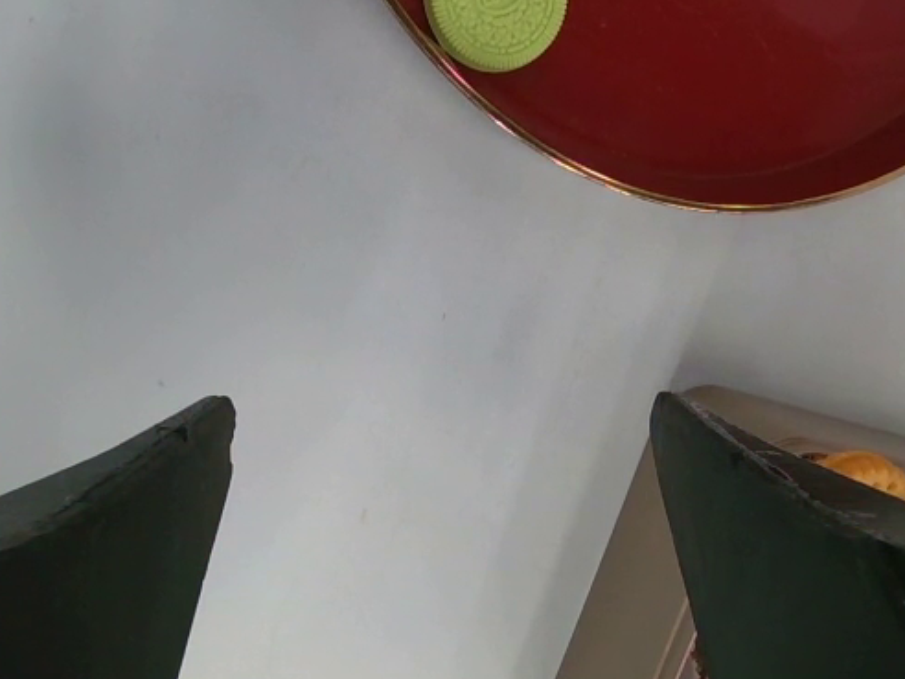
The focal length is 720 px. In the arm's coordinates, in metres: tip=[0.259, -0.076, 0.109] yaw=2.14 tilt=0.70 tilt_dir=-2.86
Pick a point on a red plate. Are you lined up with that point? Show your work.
Red plate: at (777, 43)
Going straight down, the gripper lands at: (377, 316)
Offset right in the picture ≈ 0.142 m
Offset up in the picture ≈ 0.091 m
Picture right, in the arm's axes = (cos(yaw), sin(yaw)) = (cos(2.14), sin(2.14)) = (-0.539, 0.842)
Picture up, in the arm's axes = (-sin(yaw), cos(yaw)) = (-0.842, -0.539)
Move = offset right × picture right + offset up × picture up = 0.142 × (-0.539, 0.842) + 0.091 × (-0.842, -0.539) = (-0.153, 0.071) m
Target = tip + move = (0.259, -0.076) + (-0.153, 0.071) = (0.106, -0.005) m
Distance to move = √((-0.153)² + 0.071²) = 0.169 m
Lined up (within 0.02 m)? 0.169 ≥ 0.02, so no
